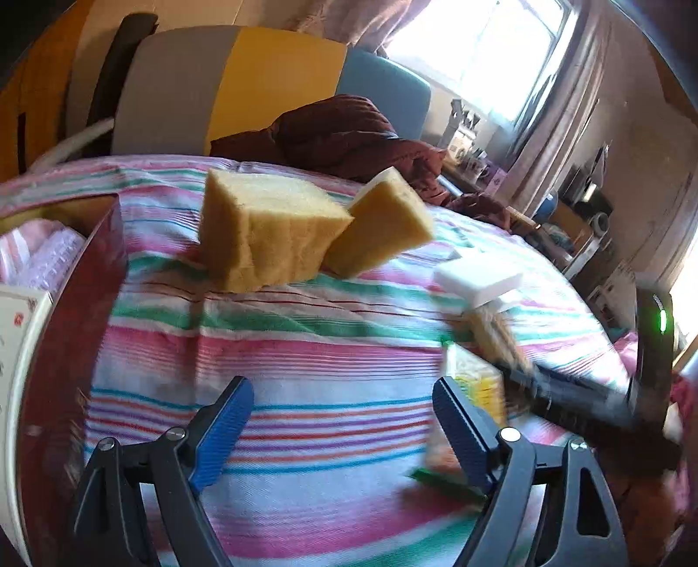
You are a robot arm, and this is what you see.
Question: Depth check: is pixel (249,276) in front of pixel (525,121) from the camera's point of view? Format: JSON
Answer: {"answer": true}

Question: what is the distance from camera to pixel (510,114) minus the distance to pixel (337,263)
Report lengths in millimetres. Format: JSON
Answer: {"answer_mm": 867}

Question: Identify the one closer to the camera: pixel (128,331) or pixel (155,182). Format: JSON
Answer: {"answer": "pixel (128,331)"}

